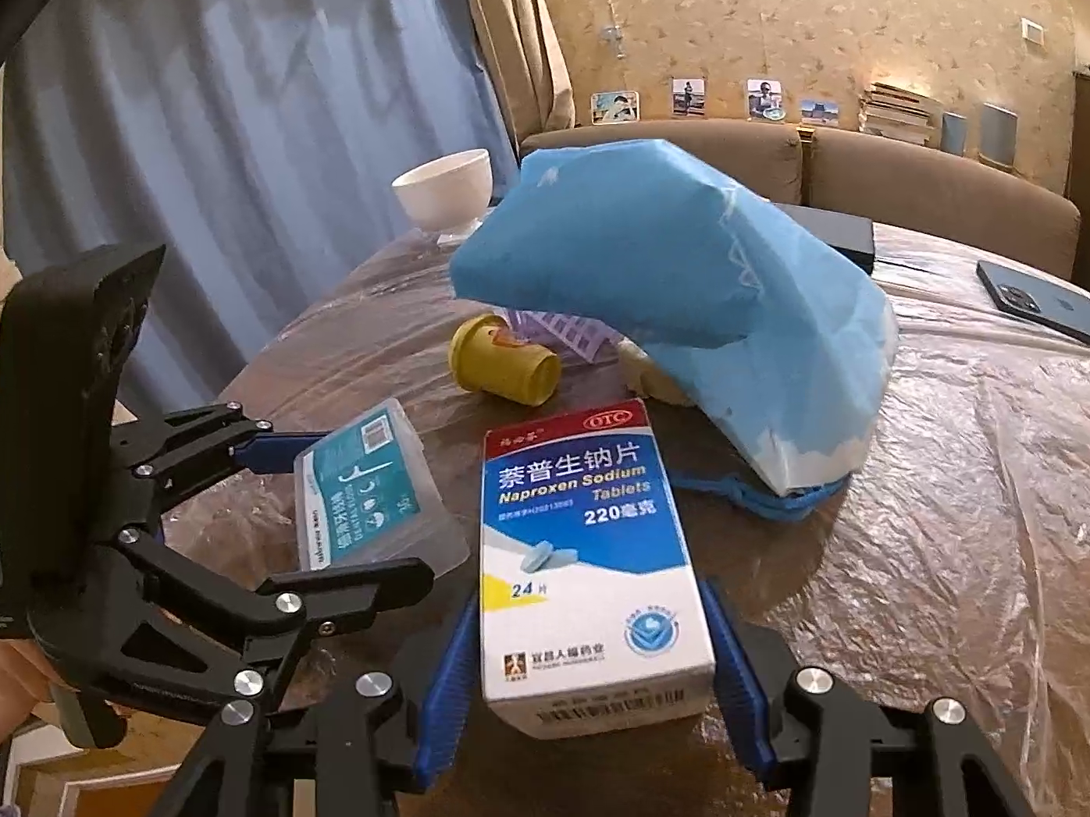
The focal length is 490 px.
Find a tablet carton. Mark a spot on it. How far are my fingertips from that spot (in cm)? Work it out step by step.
Where the fingertips would meet: at (600, 613), depth ≈ 12.9 cm
Tablet carton: at (585, 567), depth ≈ 10.2 cm
Ahead = object depth - fingertip depth = 10.2 - 12.9 = -2.7 cm
Right of the fingertips ≈ -0.3 cm
Down from the fingertips ≈ -1.8 cm
Straight-line distance = sqrt(ahead^2 + right^2 + down^2) = sqrt((-2.7)^2 + (-0.3)^2 + (-1.8)^2) = 3.3 cm
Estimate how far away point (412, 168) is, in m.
1.016
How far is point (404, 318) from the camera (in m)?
0.289
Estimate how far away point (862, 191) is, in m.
1.065
